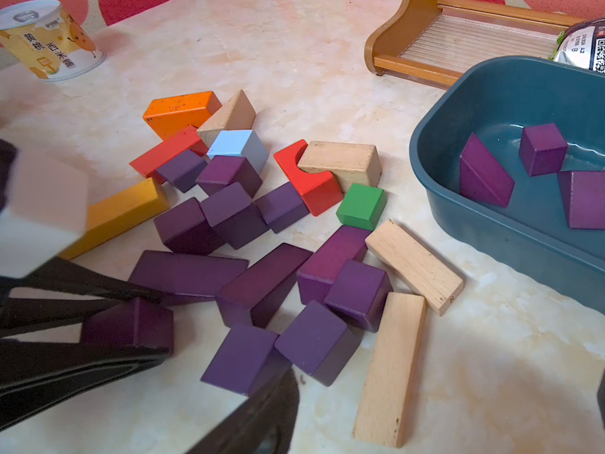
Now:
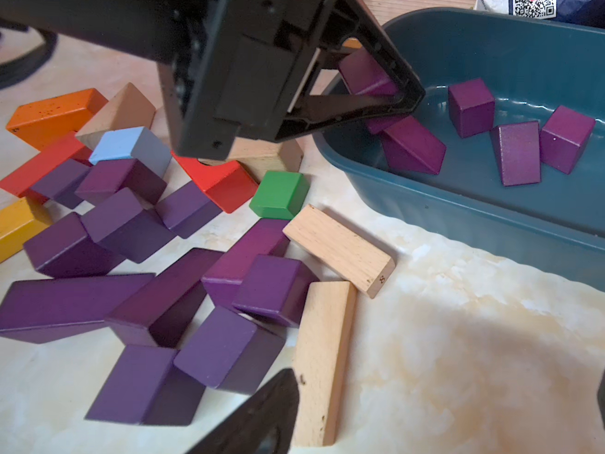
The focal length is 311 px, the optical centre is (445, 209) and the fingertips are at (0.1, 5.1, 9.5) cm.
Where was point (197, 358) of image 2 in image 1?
[294, 345]
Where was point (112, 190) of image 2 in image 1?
[226, 183]
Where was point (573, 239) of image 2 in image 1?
out of view
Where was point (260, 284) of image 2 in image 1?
[349, 287]
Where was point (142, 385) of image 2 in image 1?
[249, 361]
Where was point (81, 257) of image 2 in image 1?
[196, 237]
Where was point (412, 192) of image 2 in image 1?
[487, 219]
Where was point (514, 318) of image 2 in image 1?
[576, 359]
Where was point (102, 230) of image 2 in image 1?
[216, 216]
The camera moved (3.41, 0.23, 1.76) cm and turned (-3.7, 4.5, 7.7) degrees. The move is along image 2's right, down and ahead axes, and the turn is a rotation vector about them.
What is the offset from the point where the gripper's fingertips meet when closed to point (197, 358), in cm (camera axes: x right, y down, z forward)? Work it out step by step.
Match in image 1: (294, 345)
Lens distortion: small
Without the rotation = (294, 345) rotated by (3.7, -4.5, -7.7) degrees = (286, 347)
Disparity in x = 286 - 197 = 89 px
Pixels from centre = 286 - 445 = -159 px
Depth = (focal length · move right - pixels from centre · move ahead) / disparity = (311 · 3.41 - (-159) · 1.76) / 89 = (1060.51 - (-279.84)) / 89 = 1340.35 / 89 = 15.1 cm
Right of the camera ≈ -12.1 cm
Down from the camera ≈ 6.8 cm
Offset = (right, down, depth) - fingertips = (-12.1, 6.8, 15.1) - (0.1, 5.1, 9.5) = (-12.2, 1.7, 5.6) cm
Between the fingers? no
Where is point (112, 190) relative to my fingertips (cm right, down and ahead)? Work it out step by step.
Match in image 1: (226, 183)
Lens distortion: small
Without the rotation = (226, 183) rotated by (3.7, -4.5, -7.7) degrees = (183, 194)
Disparity in x = 183 - 112 = 71 px
Pixels from centre = 183 - 445 = -262 px
Depth = (focal length · move right - pixels from centre · move ahead) / disparity = (311 · 3.41 - (-262) · 1.76) / 71 = (1060.51 - (-461.12)) / 71 = 1521.63 / 71 = 21.4 cm
Right of the camera = (x - centre x) · depth / focal length = (112 - 445) · 21.4 / 311 = -22.9 cm
Down from the camera = (y - centre y) · depth / focal length = (190 - 209) · 21.4 / 311 = -1.3 cm
Offset = (right, down, depth) - fingertips = (-22.9, -1.3, 21.4) - (0.1, 5.1, 9.5) = (-23.0, -6.4, 11.9) cm
Between the fingers? no
